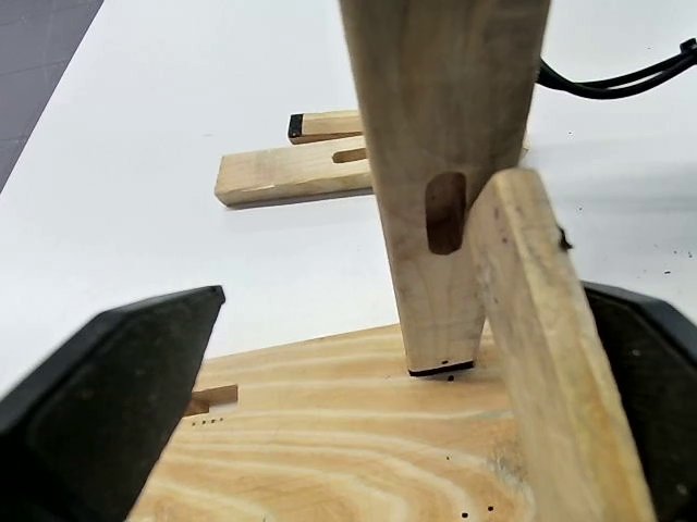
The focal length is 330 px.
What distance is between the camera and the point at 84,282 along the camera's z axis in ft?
0.88

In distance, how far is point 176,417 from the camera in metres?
0.08

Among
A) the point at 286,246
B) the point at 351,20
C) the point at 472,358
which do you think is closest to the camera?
the point at 351,20

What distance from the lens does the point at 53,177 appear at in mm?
321

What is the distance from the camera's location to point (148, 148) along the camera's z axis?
1.046 feet

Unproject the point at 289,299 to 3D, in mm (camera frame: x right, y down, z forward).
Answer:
(-52, 15, 236)

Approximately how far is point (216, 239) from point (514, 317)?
0.25m

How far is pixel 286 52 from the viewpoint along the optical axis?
1.123ft

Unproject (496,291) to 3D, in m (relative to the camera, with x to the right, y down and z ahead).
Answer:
(0.029, 0.003, 0.071)

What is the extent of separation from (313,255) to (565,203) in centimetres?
18.5

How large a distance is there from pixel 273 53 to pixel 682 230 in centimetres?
38.6

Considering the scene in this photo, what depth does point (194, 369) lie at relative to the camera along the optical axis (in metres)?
0.08

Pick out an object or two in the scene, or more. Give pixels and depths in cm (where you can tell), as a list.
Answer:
- board [359, 436]
- tilted leg [435, 163]: 7.5 cm
- crossbar [543, 358]: 6.0 cm

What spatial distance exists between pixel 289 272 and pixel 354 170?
93mm

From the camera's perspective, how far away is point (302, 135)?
0.28 m

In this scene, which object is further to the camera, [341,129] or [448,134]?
[341,129]

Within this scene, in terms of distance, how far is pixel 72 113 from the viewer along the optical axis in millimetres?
354

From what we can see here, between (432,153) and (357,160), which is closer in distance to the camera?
(432,153)
